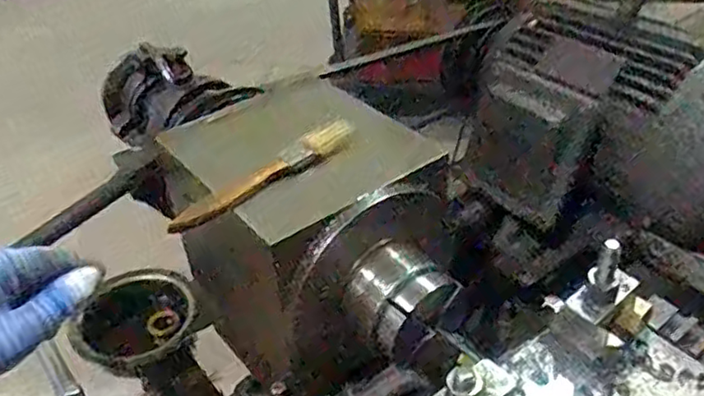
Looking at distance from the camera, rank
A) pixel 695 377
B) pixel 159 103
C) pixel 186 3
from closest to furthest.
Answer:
1. pixel 695 377
2. pixel 159 103
3. pixel 186 3

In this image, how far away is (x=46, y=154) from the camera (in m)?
0.72

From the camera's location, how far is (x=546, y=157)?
24.18 inches

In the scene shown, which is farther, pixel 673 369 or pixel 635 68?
pixel 635 68

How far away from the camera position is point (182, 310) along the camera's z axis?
0.71 meters

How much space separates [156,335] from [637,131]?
0.53 metres

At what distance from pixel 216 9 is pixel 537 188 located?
0.60 meters

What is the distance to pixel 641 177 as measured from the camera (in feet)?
1.96

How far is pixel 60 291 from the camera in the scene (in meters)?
0.38

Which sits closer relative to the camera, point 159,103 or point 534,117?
point 534,117

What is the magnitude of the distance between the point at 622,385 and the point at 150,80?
1.747 ft

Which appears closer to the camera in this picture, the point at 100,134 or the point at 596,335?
the point at 596,335

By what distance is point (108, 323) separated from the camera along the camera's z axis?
0.69 metres

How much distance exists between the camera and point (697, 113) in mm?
566

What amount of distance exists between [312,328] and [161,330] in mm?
269

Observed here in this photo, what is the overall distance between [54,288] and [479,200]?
399 millimetres

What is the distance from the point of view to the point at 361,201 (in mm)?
427

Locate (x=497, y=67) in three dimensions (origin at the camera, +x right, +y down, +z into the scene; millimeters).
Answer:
(152, -136, 679)

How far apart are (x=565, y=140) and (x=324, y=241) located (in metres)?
0.30

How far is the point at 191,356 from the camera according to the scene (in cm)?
69.8

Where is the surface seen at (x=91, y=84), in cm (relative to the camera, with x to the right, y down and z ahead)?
(-27.3, -11.9, 68.1)

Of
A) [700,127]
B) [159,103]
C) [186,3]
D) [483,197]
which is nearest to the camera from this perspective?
[700,127]

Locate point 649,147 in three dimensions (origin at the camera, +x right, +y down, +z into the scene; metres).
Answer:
(0.269, -0.046, 0.587)
